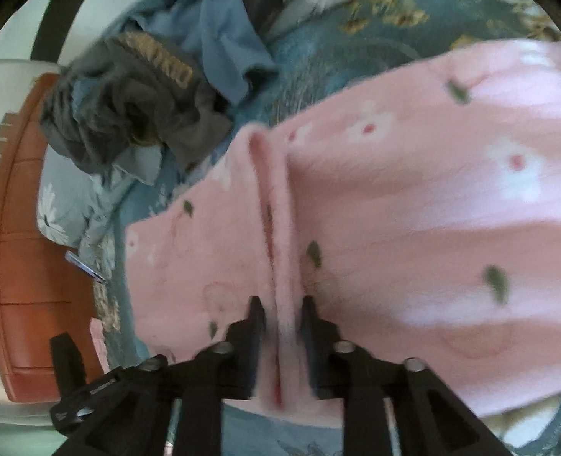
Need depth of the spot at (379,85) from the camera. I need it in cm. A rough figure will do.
15

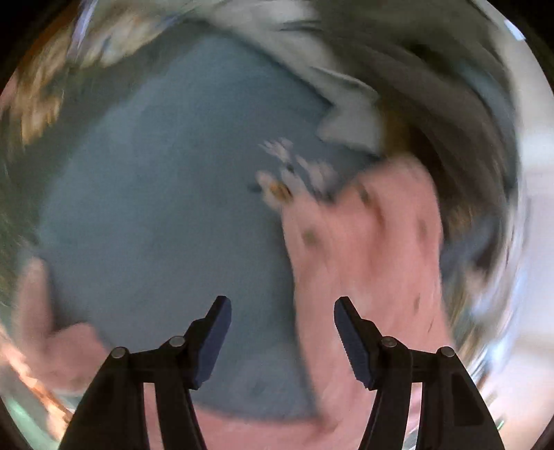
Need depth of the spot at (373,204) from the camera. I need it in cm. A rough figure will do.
19

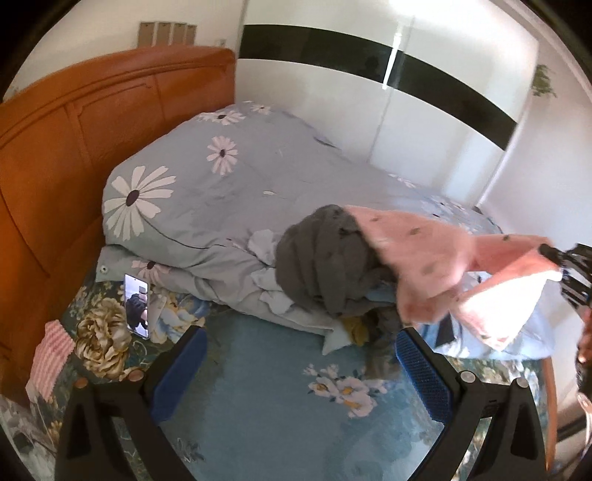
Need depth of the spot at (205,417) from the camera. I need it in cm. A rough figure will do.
37

